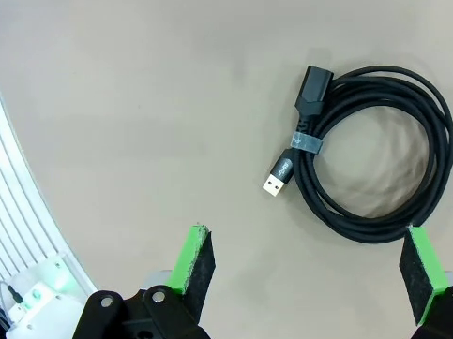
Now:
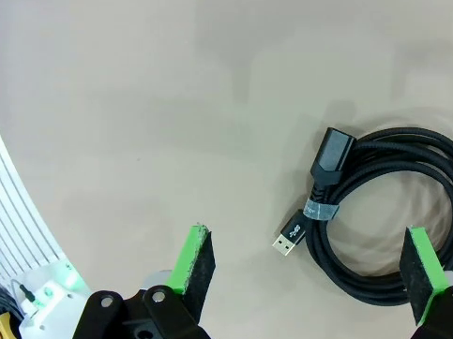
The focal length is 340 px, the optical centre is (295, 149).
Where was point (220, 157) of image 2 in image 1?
[213, 103]
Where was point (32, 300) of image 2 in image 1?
[19, 301]
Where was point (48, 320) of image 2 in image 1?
[35, 320]
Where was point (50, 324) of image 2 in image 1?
[38, 324]
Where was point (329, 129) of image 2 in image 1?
[309, 67]
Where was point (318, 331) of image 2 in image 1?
[313, 291]
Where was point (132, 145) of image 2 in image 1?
[132, 97]
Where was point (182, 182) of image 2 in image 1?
[177, 129]
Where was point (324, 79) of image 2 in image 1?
[303, 29]
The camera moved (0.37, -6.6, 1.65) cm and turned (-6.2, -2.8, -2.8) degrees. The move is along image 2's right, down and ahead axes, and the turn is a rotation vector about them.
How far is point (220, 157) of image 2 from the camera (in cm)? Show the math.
Match in image 1: (213, 103)
Lens distortion: small
With the camera's turn undone = (213, 103) rotated by (6.2, 2.8, 2.8) degrees = (232, 62)
Parallax in y = 62 - 157 = -95 px
Pixels from centre = 62 - 149 = -87 px
Depth = (focal length * move down - pixels from centre * move ahead) / parallax = (340 * (-6.6) - (-87) * 1.65) / (-95) = (-2244 - (-143.55)) / (-95) = -2100.45 / (-95) = 22.1 cm
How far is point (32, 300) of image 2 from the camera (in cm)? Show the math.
Match in image 1: (19, 301)
Lens distortion: too large to triangulate
Estimated depth ~ 37.9 cm
